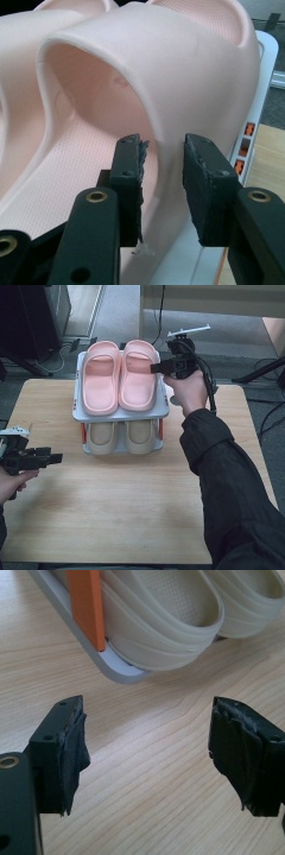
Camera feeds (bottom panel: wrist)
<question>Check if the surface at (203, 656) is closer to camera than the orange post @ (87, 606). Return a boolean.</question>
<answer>False</answer>
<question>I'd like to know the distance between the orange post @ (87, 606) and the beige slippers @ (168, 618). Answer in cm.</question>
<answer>6.1 cm.</answer>
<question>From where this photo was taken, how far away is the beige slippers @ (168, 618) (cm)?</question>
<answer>17.4 cm.</answer>
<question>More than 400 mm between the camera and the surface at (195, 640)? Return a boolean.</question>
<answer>False</answer>
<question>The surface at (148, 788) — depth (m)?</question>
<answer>0.180 m.</answer>
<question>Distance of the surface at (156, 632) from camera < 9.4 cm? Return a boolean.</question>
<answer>False</answer>
